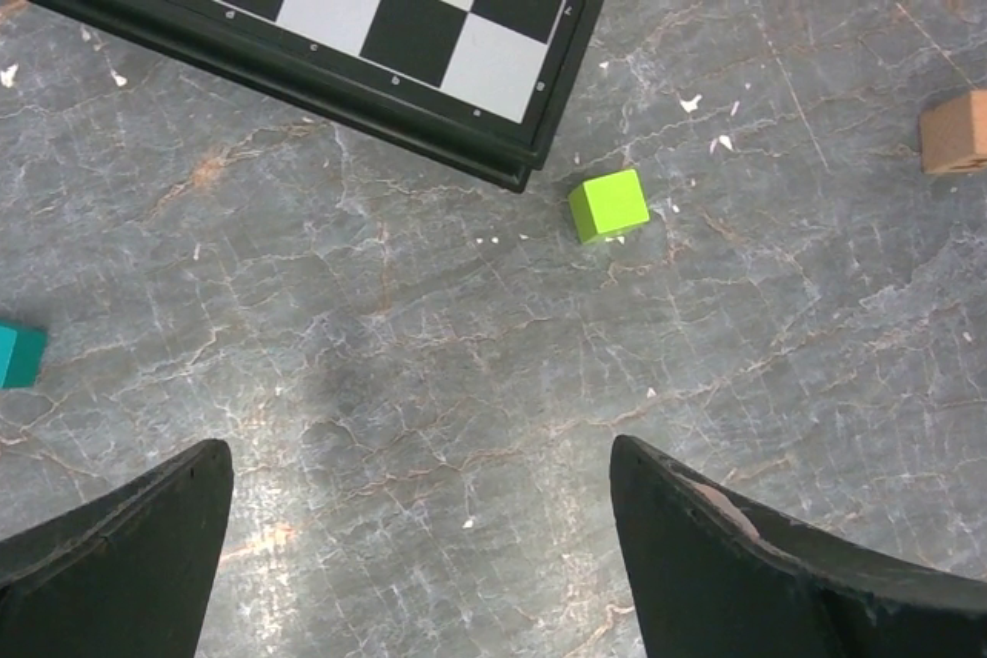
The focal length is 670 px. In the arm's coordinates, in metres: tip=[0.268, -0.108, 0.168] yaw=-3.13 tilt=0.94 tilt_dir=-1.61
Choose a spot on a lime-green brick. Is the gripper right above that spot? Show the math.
Lime-green brick: pixel (609, 206)
Spot straight below the gripper: (395, 430)
Offset right in the picture: about 0.093 m
Offset up in the picture: about 0.098 m
Picture right, in the arm's axes = (cos(yaw), sin(yaw)) = (cos(-3.13), sin(-3.13)) = (-1.000, -0.012)
Picture up, in the arm's axes = (-sin(yaw), cos(yaw)) = (0.012, -1.000)
Move = offset right * picture right + offset up * picture up = 0.093 * (-1.000, -0.012) + 0.098 * (0.012, -1.000) = (-0.092, -0.099) m
New position = tip + move = (0.268, -0.108) + (-0.092, -0.099) = (0.176, -0.207) m
Distance to move = sqrt((-0.092)^2 + (-0.099)^2) = 0.135 m
Lined up (within 0.02 m)? 0.135 >= 0.02, so no
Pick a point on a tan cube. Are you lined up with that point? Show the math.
Tan cube: pixel (975, 131)
Spot straight below the gripper: (395, 430)
Offset right in the picture: about 0.265 m
Offset up in the picture: about 0.136 m
Picture right, in the arm's axes = (cos(yaw), sin(yaw)) = (cos(-3.13), sin(-3.13)) = (-1.000, -0.012)
Picture up, in the arm's axes = (-sin(yaw), cos(yaw)) = (0.012, -1.000)
Move = offset right * picture right + offset up * picture up = 0.265 * (-1.000, -0.012) + 0.136 * (0.012, -1.000) = (-0.263, -0.139) m
New position = tip + move = (0.268, -0.108) + (-0.263, -0.139) = (0.005, -0.247) m
Distance to move = sqrt((-0.263)^2 + (-0.139)^2) = 0.297 m
Lined up (within 0.02 m)? 0.297 >= 0.02, so no
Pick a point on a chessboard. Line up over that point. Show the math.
Chessboard: pixel (437, 73)
Spot straight below the gripper: (395, 430)
Offset right in the picture: about 0.016 m
Offset up in the picture: about 0.147 m
Picture right, in the arm's axes = (cos(yaw), sin(yaw)) = (cos(-3.13), sin(-3.13)) = (-1.000, -0.012)
Picture up, in the arm's axes = (-sin(yaw), cos(yaw)) = (0.012, -1.000)
Move = offset right * picture right + offset up * picture up = 0.016 * (-1.000, -0.012) + 0.147 * (0.012, -1.000) = (-0.014, -0.147) m
New position = tip + move = (0.268, -0.108) + (-0.014, -0.147) = (0.254, -0.255) m
Distance to move = sqrt((-0.014)^2 + (-0.147)^2) = 0.148 m
Already lined up (within 0.02 m)? 0.148 >= 0.02, so no
